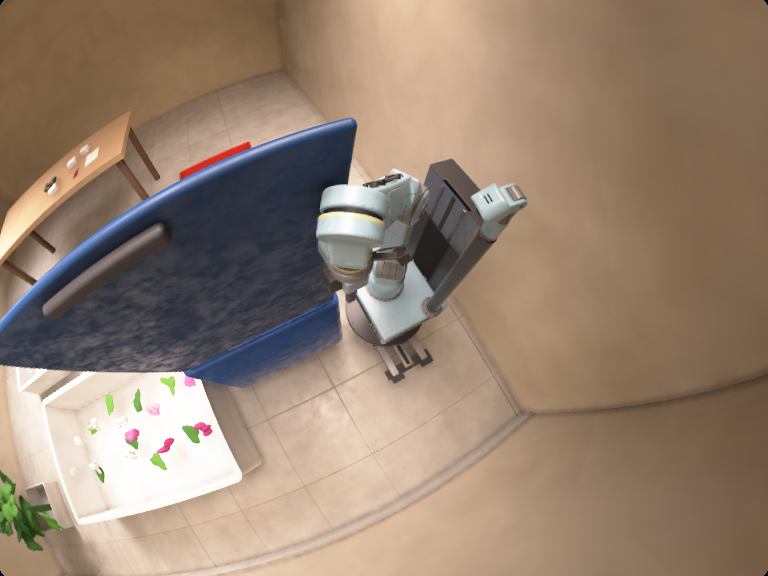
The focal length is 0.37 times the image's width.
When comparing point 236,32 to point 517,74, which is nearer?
point 517,74

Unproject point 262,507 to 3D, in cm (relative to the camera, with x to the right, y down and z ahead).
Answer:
(-71.1, 128.4, 123.2)

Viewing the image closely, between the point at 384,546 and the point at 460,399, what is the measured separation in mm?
975

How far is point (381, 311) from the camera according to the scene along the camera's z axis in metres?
1.15

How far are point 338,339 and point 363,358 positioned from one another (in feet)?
0.64

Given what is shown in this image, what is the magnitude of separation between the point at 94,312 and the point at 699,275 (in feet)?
4.32

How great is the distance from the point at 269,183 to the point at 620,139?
2.922 ft

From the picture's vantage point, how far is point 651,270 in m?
0.61

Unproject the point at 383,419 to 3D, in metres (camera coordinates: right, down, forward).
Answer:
(-0.003, 0.758, 1.541)

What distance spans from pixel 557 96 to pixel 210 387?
1.93 metres

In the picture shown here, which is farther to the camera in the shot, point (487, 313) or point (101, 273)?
point (487, 313)

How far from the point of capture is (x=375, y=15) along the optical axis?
109.4cm

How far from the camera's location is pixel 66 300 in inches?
7.21

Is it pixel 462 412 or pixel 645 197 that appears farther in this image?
pixel 462 412

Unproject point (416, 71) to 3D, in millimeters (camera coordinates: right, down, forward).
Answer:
(160, -1068, 1134)

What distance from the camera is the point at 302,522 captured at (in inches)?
48.42

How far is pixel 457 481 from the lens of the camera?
125.3cm

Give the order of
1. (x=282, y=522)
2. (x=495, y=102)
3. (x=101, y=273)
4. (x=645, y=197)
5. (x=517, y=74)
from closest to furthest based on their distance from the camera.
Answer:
(x=101, y=273) < (x=645, y=197) < (x=517, y=74) < (x=495, y=102) < (x=282, y=522)

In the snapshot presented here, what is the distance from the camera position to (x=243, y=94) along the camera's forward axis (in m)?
2.65

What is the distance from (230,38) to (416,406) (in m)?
4.23

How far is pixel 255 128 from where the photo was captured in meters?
2.38

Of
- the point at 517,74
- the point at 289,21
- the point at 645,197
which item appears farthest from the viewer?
the point at 289,21

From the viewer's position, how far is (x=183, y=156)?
2.17m
